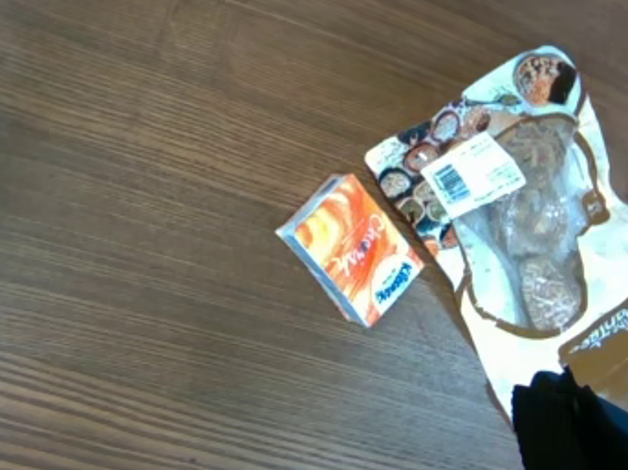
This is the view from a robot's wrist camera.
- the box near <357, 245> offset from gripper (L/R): Right 7.3 cm
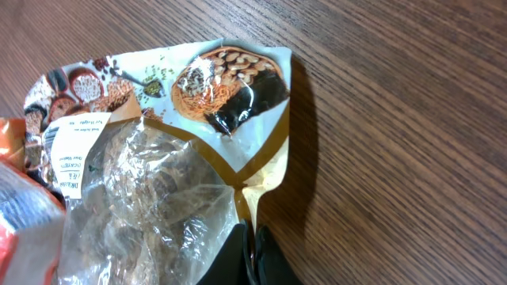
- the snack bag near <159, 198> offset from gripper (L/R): Left 3.5 cm
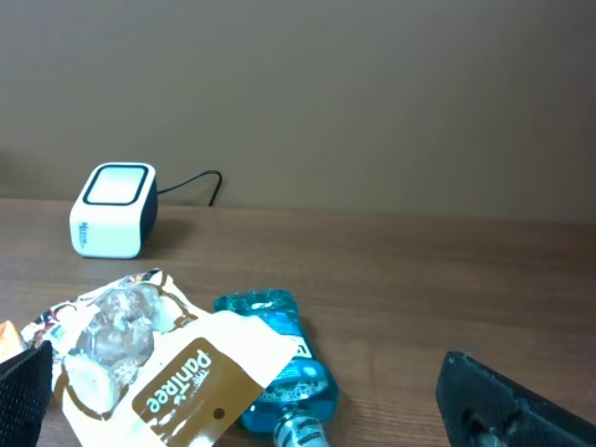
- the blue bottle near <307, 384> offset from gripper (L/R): Right 4.3 cm
